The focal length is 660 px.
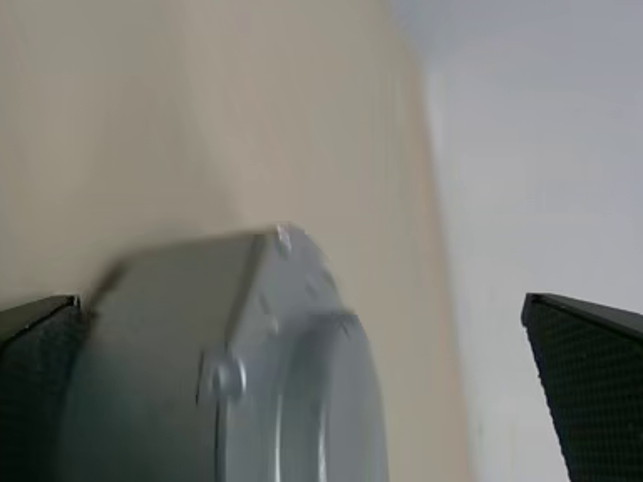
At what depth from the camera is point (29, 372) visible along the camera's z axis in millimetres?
76

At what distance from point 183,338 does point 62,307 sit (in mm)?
18

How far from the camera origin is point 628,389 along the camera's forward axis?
0.256ft

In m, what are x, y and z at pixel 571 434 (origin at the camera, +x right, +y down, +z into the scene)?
(0.034, 0.026, 0.092)

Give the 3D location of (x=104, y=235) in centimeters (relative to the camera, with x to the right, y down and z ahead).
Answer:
(-4.1, -0.1, 12.2)

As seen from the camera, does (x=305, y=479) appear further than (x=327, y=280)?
No

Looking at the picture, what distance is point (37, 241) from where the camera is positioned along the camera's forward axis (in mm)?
103

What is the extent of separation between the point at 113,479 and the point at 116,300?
0.033 m

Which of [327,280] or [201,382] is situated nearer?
[201,382]

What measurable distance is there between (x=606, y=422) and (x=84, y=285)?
84 millimetres

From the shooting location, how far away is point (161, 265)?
0.369 feet

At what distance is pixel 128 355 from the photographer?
0.297ft

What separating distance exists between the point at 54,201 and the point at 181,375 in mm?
43

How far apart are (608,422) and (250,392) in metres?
0.044

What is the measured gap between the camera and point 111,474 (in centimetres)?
8.2

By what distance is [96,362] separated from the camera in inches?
3.62

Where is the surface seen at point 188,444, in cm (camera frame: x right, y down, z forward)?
(-1.6, 2.5, 8.0)

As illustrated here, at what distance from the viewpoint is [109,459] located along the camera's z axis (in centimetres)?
8.2

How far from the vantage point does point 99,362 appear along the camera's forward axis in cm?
9.2

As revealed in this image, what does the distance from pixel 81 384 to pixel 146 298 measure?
0.018 metres
